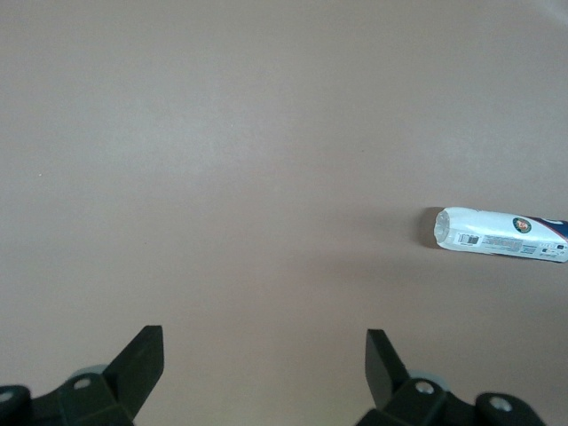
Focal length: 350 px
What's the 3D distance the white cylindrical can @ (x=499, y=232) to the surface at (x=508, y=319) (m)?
0.204 m
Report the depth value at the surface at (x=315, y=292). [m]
0.651 m
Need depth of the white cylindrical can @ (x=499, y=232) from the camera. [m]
0.563 m
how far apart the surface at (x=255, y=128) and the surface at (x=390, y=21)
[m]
0.300 m
